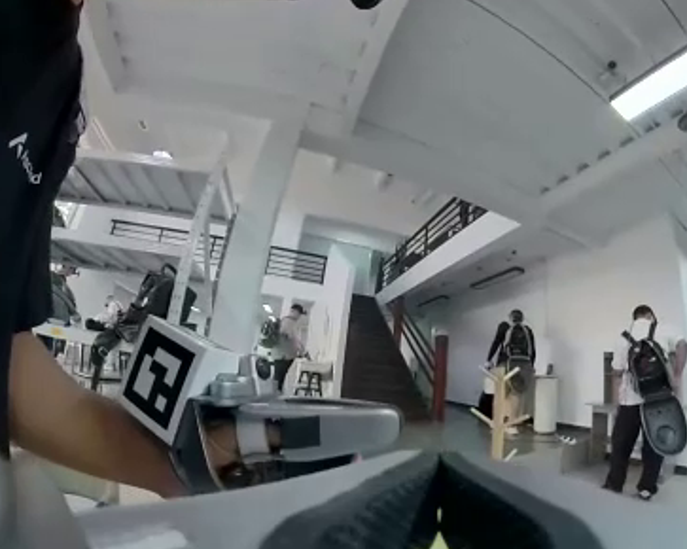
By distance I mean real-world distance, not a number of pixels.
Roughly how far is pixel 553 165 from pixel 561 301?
2.256 m

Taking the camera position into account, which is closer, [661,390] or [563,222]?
[661,390]

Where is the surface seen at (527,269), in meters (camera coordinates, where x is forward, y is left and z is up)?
(4.242, -3.110, 0.150)

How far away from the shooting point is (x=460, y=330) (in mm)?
5701

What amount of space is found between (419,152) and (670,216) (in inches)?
126.67

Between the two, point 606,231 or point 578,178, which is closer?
point 578,178

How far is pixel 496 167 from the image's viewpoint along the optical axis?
2.523 metres

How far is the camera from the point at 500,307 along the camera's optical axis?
183.52 inches

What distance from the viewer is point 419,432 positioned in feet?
10.320

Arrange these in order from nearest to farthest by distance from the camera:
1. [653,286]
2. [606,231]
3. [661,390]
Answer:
[661,390]
[653,286]
[606,231]

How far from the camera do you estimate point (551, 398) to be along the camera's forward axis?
2847mm

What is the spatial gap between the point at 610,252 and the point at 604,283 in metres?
0.443

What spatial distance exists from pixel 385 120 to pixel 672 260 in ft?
11.536

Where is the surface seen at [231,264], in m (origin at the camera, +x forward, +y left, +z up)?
(1.951, 0.732, 0.074)

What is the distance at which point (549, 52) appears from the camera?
52.43 inches

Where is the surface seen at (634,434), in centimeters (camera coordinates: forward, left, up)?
(125.7, -222.1, -127.6)

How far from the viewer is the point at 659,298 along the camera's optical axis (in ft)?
6.315

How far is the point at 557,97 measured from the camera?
1604 millimetres

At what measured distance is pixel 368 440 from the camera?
0.176 metres

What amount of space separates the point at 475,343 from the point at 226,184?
501.2cm

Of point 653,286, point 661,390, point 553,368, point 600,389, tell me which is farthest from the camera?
point 553,368

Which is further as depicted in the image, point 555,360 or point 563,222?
point 555,360

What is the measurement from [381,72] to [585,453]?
4.400 metres
